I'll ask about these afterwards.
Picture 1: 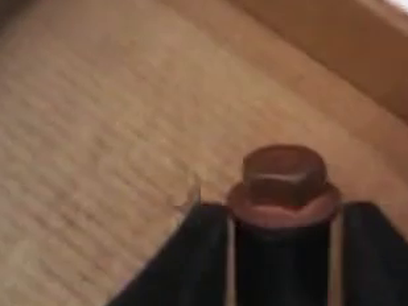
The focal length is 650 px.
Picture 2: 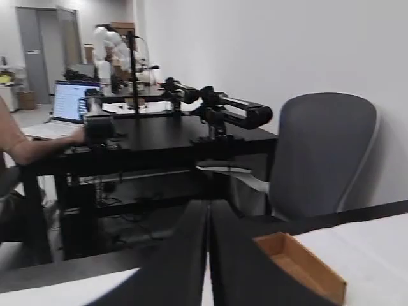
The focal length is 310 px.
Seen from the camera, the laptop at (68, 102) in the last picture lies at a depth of 174.0 cm.
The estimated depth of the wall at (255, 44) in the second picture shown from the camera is 164.3 cm.
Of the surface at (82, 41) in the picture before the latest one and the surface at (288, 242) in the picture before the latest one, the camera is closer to the surface at (288, 242) in the picture before the latest one.
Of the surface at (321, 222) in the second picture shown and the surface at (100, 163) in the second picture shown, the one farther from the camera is the surface at (100, 163) in the second picture shown.
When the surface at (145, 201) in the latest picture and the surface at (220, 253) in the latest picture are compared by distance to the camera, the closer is the surface at (220, 253) in the latest picture.
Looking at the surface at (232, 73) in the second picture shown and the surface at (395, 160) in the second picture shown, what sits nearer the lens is the surface at (395, 160) in the second picture shown.
